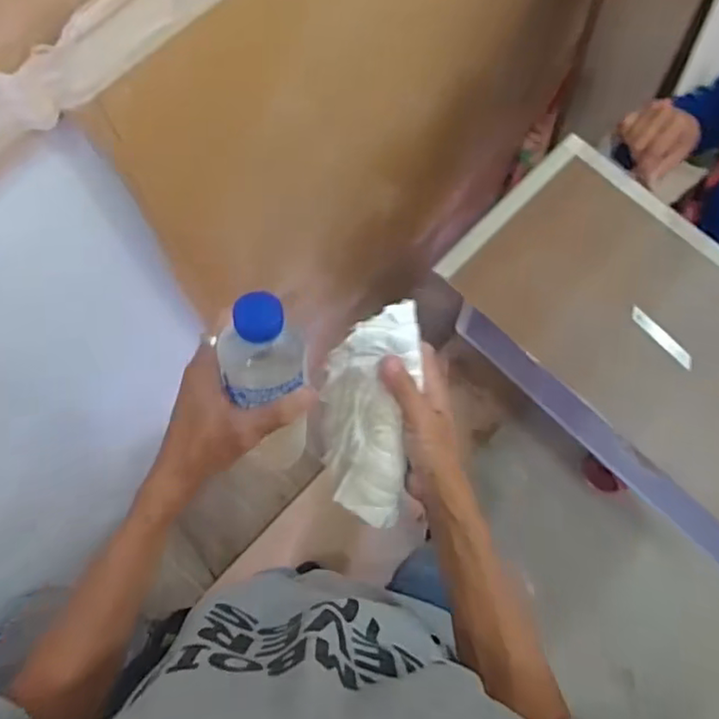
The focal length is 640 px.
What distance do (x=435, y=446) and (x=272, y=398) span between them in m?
0.155

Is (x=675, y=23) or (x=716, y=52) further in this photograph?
(x=716, y=52)

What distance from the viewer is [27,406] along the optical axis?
3.006 feet

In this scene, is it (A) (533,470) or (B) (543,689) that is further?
(A) (533,470)

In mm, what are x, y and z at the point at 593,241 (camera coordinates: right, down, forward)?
(323, -163, 880)

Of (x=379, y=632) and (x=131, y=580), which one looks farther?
(x=379, y=632)

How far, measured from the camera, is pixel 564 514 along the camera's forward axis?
5.006 ft

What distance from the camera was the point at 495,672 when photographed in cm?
50.7

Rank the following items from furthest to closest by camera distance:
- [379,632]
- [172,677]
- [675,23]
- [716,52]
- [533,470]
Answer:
1. [716,52]
2. [533,470]
3. [675,23]
4. [379,632]
5. [172,677]

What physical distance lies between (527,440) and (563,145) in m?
0.785

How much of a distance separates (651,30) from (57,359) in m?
1.090

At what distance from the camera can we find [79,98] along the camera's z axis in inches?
16.16

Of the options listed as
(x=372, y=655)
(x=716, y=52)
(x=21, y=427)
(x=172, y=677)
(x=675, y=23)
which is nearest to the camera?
(x=172, y=677)

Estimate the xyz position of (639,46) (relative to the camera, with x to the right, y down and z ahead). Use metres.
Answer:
(0.477, -0.532, 1.084)

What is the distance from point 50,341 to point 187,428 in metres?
0.564

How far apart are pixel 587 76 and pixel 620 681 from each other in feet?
4.385

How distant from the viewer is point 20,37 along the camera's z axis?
0.364 meters

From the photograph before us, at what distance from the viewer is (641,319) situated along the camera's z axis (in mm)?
848

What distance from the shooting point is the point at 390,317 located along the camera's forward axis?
53.2 cm

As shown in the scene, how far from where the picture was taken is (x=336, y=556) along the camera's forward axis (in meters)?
1.527

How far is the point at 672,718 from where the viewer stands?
1.486m

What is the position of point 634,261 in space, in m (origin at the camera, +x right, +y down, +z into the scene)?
(0.372, -0.133, 0.863)

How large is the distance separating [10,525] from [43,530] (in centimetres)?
5.1
